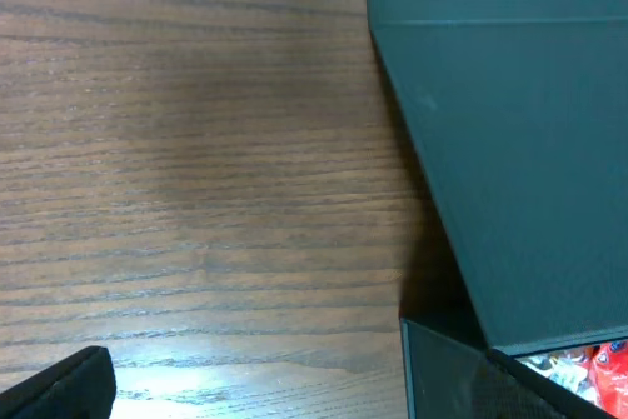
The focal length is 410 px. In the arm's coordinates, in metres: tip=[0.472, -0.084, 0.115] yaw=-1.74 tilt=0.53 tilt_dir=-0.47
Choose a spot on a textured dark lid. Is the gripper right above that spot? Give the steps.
Textured dark lid: pixel (541, 83)
Where the gripper would land: (248, 300)
Error right in the image ~ 0.157 m
Error up in the image ~ 0.119 m
Image right, in the arm's axes = (cos(yaw), sin(yaw)) = (cos(-1.74), sin(-1.74)) = (-0.168, -0.986)
Image up, in the arm's axes = (-sin(yaw), cos(yaw)) = (0.986, -0.168)
Move = error right * image right + error up * image up = 0.157 * (-0.168, -0.986) + 0.119 * (0.986, -0.168) = (0.091, -0.175) m
Target = tip + move = (0.472, -0.084) + (0.091, -0.175) = (0.563, -0.259) m
Length of the move = sqrt(0.091**2 + (-0.175)**2) = 0.197 m
Lined up (within 0.02 m)? 0.197 >= 0.02, so no
